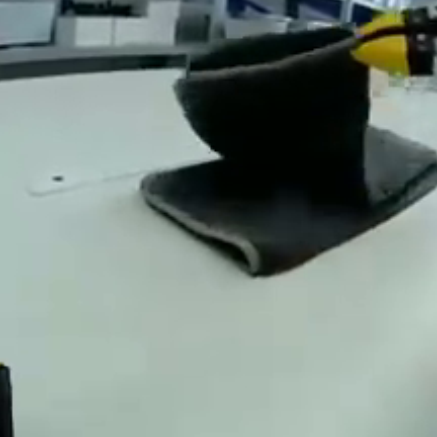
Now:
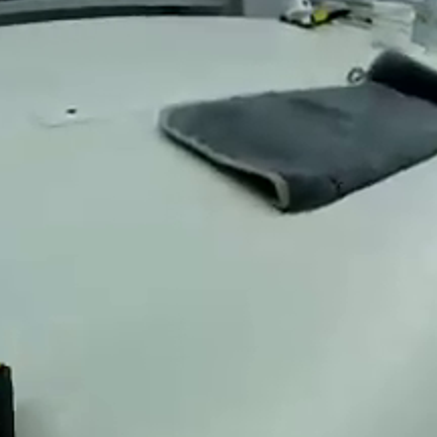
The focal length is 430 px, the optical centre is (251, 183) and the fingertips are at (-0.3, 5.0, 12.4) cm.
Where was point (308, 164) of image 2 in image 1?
[278, 231]
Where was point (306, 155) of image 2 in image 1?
[276, 221]
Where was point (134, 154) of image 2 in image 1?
[115, 221]
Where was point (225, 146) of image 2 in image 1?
[201, 214]
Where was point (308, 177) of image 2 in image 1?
[278, 243]
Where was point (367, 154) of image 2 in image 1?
[334, 218]
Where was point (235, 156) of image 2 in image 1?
[211, 224]
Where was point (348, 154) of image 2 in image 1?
[316, 219]
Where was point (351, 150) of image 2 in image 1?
[318, 215]
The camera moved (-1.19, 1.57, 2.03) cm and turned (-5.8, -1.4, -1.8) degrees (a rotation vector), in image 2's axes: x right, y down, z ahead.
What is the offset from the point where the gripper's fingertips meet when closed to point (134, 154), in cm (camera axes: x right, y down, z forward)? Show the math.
In image 1: (115, 221)
Lens distortion: too large to triangulate
Estimated depth ~ 29.8 cm
Right of the camera ~ -8.4 cm
Down from the camera ~ -2.1 cm
Offset = (right, down, depth) - fingertips = (-8.4, -2.1, 29.8) - (-0.3, 5.0, 12.4) = (-8.1, -7.1, 17.4) cm
Between the fingers? no
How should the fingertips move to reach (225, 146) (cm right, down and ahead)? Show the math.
In image 1: (201, 214)
Lens distortion: small
With the camera's turn undone = (201, 214) rotated by (5.8, 1.4, 1.8) degrees = (211, 169)
Parallax in y = 169 - 146 = 23 px
Pixels from centre = 169 - 183 = -14 px
Depth = (focal length * move down - pixels from centre * move ahead) / parallax = (430 * 1.57 - (-14) * 2.03) / 23 = (675.1 - (-28.42)) / 23 = 703.52 / 23 = 30.6 cm
Right of the camera = (x - centre x) * depth / focal length = (225 - 251) * 30.6 / 430 = -1.9 cm
Down from the camera = (y - centre y) * depth / focal length = (146 - 183) * 30.6 / 430 = -2.6 cm
Offset = (right, down, depth) - fingertips = (-1.9, -2.6, 30.6) - (-0.3, 5.0, 12.4) = (-1.6, -7.6, 18.2) cm
Between the fingers? no
